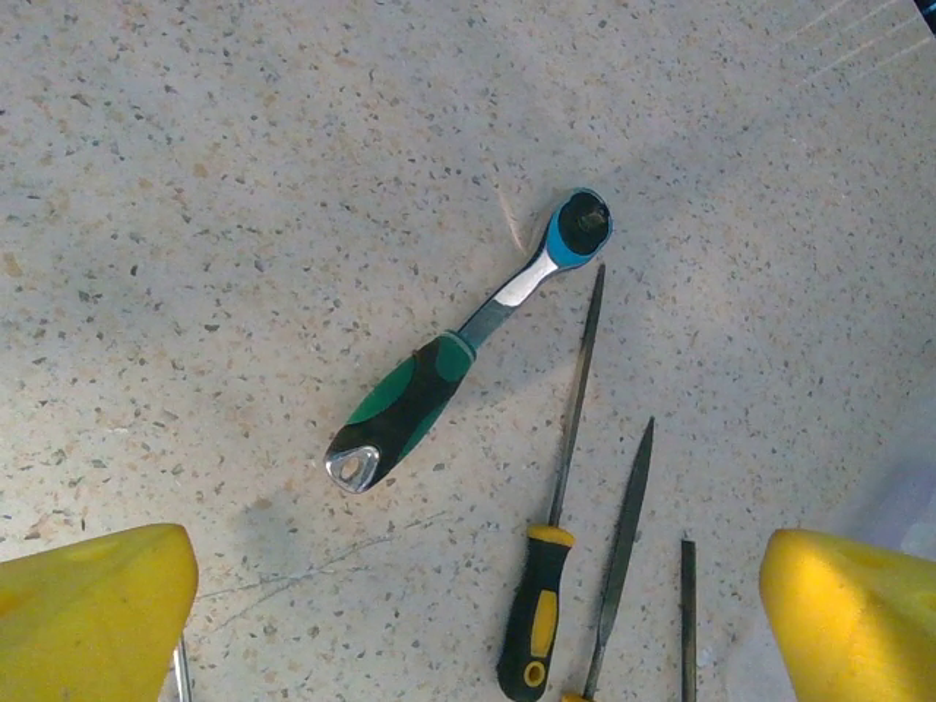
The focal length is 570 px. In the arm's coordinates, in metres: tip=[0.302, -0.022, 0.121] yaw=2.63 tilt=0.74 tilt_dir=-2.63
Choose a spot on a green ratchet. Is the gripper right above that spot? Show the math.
Green ratchet: at (461, 351)
Going straight down, the gripper lands at: (334, 492)
Offset right in the image: about 0.039 m
Offset up in the image: about 0.048 m
Image right, in the arm's axes = (cos(yaw), sin(yaw)) = (cos(2.63), sin(2.63)) = (-0.872, 0.490)
Image up, in the arm's axes = (-sin(yaw), cos(yaw)) = (-0.490, -0.872)
Move = offset right * image right + offset up * image up = 0.039 * (-0.872, 0.490) + 0.048 * (-0.490, -0.872) = (-0.058, -0.023) m
Goal = tip + move = (0.302, -0.022) + (-0.058, -0.023) = (0.244, -0.045) m
Distance to move = sqrt((-0.058)^2 + (-0.023)^2) = 0.062 m
Lined up (within 0.02 m)? 0.062 >= 0.02, so no
